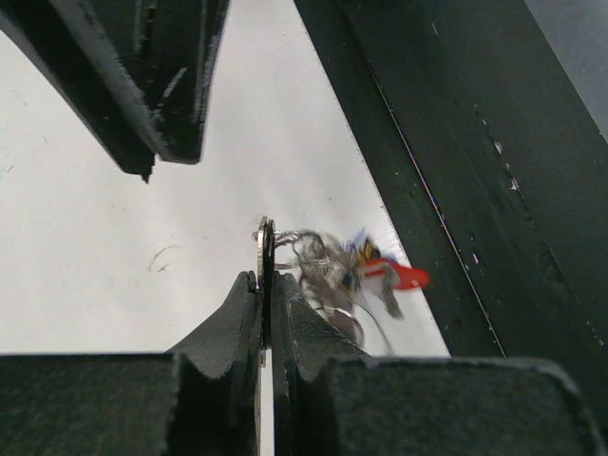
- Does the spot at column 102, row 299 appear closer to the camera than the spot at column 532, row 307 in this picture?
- No.
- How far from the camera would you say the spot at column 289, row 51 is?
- Approximately 404 millimeters.
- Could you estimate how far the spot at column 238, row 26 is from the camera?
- 424 millimeters or so.
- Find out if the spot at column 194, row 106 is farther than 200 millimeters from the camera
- No.
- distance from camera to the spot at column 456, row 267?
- About 345 millimeters.
